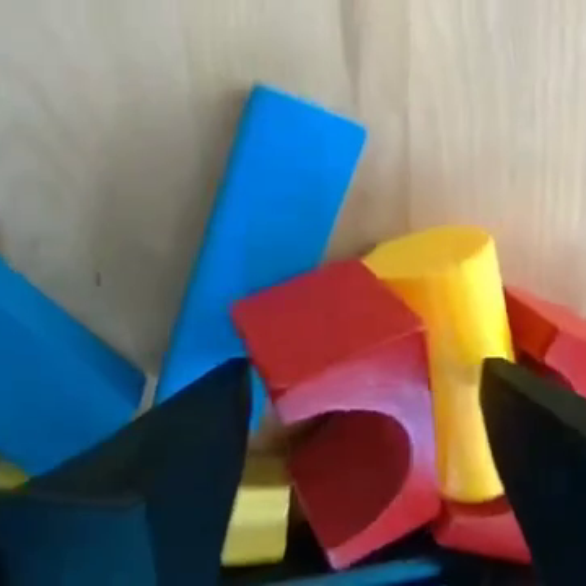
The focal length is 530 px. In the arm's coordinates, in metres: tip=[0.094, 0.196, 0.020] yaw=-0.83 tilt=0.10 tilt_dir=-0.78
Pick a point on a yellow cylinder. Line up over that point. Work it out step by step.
Yellow cylinder: at (454, 358)
Spot straight below the gripper: (373, 381)
Gap right in the picture ≈ 0.015 m
Gap up in the picture ≈ 0.005 m
Picture right, in the arm's axes = (cos(yaw), sin(yaw)) = (cos(-0.83), sin(-0.83)) = (0.675, -0.738)
Picture up, in the arm's axes = (-sin(yaw), cos(yaw)) = (0.738, 0.675)
Move = gap right * picture right + gap up * picture up = 0.015 * (0.675, -0.738) + 0.005 * (0.738, 0.675) = (0.014, -0.008) m
Goal = tip + move = (0.094, 0.196) + (0.014, -0.008) = (0.108, 0.188) m
Length of the move = sqrt(0.014^2 + (-0.008)^2) = 0.016 m
Lined up already (within 0.02 m)? 0.016 < 0.02, so yes
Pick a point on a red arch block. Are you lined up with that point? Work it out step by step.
Red arch block: at (349, 440)
Spot straight below the gripper: (373, 381)
Gap right in the picture ≈ -0.003 m
Gap up in the picture ≈ -0.024 m
Picture right, in the arm's axes = (cos(yaw), sin(yaw)) = (cos(-0.83), sin(-0.83)) = (0.675, -0.738)
Picture up, in the arm's axes = (-sin(yaw), cos(yaw)) = (0.738, 0.675)
Move = gap right * picture right + gap up * picture up = -0.003 * (0.675, -0.738) + (-0.024) * (0.738, 0.675) = (-0.020, -0.014) m
Goal = tip + move = (0.094, 0.196) + (-0.020, -0.014) = (0.074, 0.182) m
Length of the move = sqrt((-0.020)^2 + (-0.014)^2) = 0.024 m
Lined up (within 0.02 m)? 0.024 >= 0.02, so no
